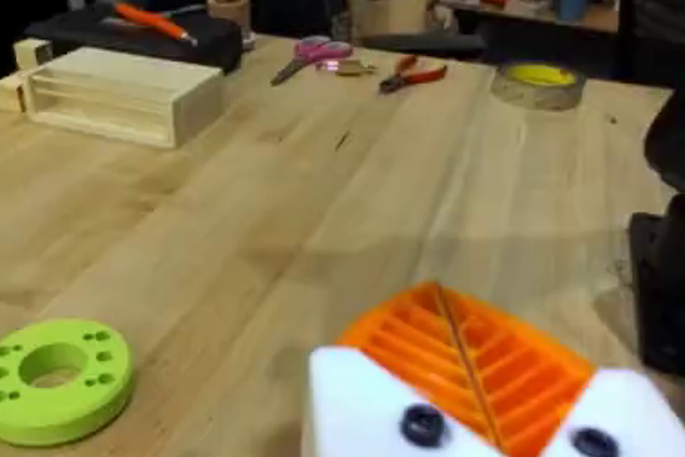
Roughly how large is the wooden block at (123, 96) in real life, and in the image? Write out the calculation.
Real size ~ 21.0 cm
Opposite edges: (26, 81), (219, 112)
Apparent size = sqrt((219 - 26)**2 + (112 - 81)**2) = 195 px
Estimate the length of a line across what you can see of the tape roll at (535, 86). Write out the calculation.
Real size ~ 10.3 cm
Opposite edges: (495, 79), (582, 93)
Apparent size = sqrt((582 - 495)**2 + (93 - 79)**2) = 88 px
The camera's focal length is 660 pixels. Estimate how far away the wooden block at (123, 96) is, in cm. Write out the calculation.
Depth = focal length * real size / apparent size = 660 * 21.0 / 195 = 71.1 cm
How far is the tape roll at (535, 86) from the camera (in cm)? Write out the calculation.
Depth = focal length * real size / apparent size = 660 * 10.3 / 88 = 77.3 cm
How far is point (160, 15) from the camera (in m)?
0.825
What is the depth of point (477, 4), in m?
1.931
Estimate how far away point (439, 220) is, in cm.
56.2
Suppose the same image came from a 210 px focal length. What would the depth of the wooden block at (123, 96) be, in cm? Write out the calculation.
Depth = focal length * real size / apparent size = 210 * 21.0 / 195 = 22.6 cm
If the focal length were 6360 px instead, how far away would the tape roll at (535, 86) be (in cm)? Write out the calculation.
Depth = focal length * real size / apparent size = 6360 * 10.3 / 88 = 744.4 cm
